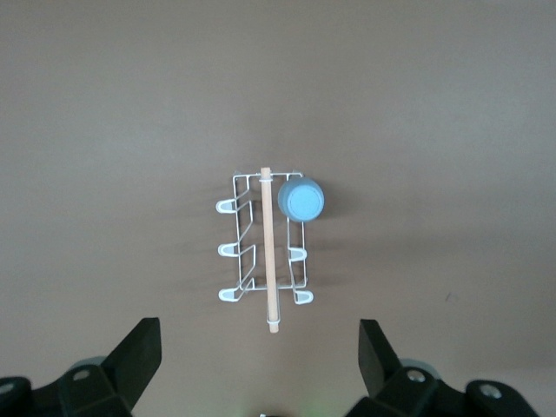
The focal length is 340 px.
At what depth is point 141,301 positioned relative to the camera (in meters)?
0.686

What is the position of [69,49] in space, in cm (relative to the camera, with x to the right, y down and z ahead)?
(-39.1, -30.1, 61.9)

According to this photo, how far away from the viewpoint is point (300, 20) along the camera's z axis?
2.029 feet

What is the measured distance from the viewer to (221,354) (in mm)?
705

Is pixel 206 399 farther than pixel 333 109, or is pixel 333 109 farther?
pixel 206 399

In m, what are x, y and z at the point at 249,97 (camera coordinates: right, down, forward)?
(-0.059, -0.217, 0.636)

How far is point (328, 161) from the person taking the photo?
0.654 meters

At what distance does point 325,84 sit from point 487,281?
519 mm

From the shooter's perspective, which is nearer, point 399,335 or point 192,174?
point 192,174

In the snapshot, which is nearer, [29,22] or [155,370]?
[155,370]

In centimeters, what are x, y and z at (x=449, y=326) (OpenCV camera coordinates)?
(35.6, 24.0, 70.5)

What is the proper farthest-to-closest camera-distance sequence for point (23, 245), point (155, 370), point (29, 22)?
point (23, 245), point (29, 22), point (155, 370)

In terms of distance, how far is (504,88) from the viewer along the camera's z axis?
0.641 metres

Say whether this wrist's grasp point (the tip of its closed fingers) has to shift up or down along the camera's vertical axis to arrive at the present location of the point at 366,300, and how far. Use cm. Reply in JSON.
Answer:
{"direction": "down", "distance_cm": 11.9}

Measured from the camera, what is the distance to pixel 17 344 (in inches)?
27.29

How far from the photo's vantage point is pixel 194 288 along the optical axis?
2.245 ft

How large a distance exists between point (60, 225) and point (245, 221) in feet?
1.206

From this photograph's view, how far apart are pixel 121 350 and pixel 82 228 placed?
2.096 feet

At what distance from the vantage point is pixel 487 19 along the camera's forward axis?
2.045 ft

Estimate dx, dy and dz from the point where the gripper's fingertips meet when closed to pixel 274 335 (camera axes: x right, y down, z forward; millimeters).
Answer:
(-4, 195, 537)

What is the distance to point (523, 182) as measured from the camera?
66.6 cm

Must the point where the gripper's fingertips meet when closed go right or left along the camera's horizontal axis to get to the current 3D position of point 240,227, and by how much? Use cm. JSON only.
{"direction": "left", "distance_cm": 7.0}

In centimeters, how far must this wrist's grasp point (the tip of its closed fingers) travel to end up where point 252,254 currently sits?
51.2

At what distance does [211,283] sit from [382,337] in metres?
0.590

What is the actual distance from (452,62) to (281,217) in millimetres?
438

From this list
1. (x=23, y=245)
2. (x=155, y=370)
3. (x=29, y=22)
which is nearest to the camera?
(x=155, y=370)

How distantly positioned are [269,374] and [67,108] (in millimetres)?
668
